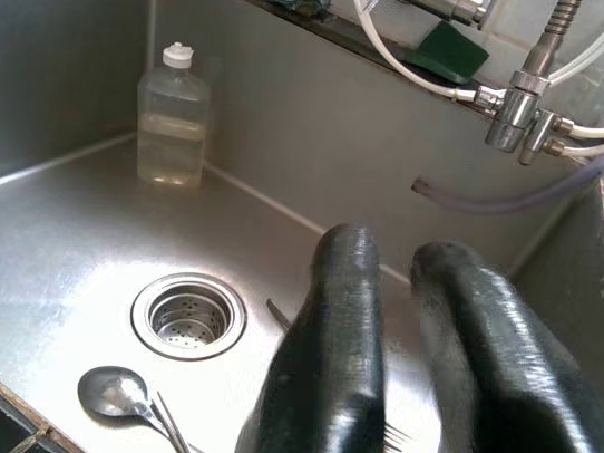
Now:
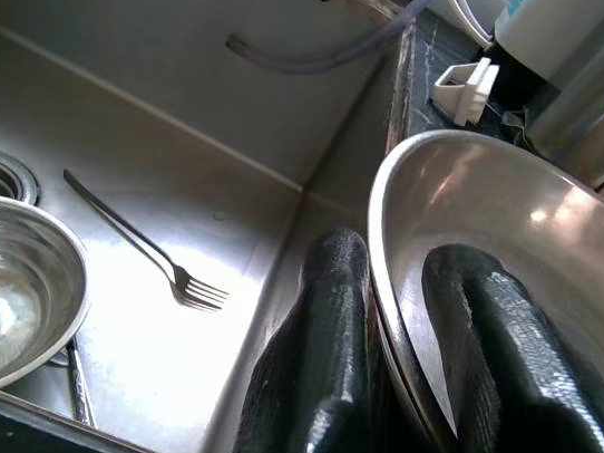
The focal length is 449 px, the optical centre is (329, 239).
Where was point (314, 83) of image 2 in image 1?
[497, 222]
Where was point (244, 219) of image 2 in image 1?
[420, 352]
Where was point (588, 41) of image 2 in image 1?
out of view
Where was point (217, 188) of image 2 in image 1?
[394, 318]
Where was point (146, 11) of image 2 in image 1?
[343, 161]
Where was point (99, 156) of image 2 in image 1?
[293, 285]
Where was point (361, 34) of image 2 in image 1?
[551, 178]
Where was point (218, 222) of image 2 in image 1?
[395, 354]
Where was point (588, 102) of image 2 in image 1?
out of view
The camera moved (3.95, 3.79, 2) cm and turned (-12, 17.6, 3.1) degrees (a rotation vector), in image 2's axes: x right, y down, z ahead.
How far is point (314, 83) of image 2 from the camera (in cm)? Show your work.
In image 1: (497, 222)
Lens distortion: small
Without the rotation = (497, 222) rotated by (12, -17.6, -3.1) degrees = (351, 124)
Disparity in y = 124 - 83 = 41 px
Pixels from centre = 124 - 239 = -115 px
Depth = (focal length · move down - pixels from centre · move ahead) / disparity = (449 · 3.79 - (-115) · 2) / 41 = (1701.71 - (-230)) / 41 = 1931.71 / 41 = 47.1 cm
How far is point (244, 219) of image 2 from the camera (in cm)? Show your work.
In image 1: (420, 352)
Lens distortion: small
Without the rotation = (420, 352) rotated by (12, -17.6, -3.1) degrees = (283, 253)
Disparity in x = 283 - 244 = 39 px
Pixels from centre = 283 - 329 = -46 px
Depth = (focal length · move right - pixels from centre · move ahead) / disparity = (449 · 3.95 - (-46) · 2) / 39 = (1773.55 - (-92)) / 39 = 1865.55 / 39 = 47.8 cm
